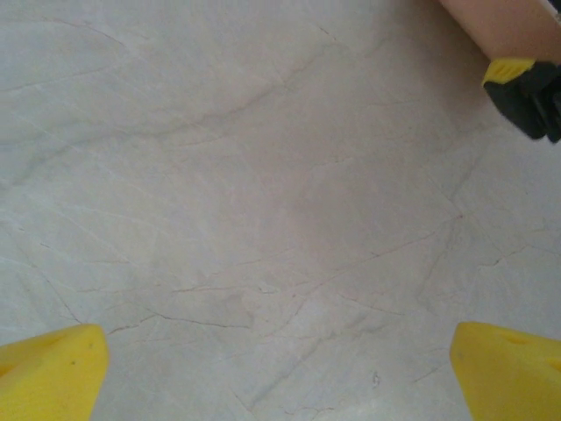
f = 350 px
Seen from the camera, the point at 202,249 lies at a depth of 9.0in.
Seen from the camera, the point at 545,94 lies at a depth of 8.3in.
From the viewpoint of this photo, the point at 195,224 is 9.0in away.
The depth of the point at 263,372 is 8.9in.
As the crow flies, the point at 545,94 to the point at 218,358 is 10.4in.
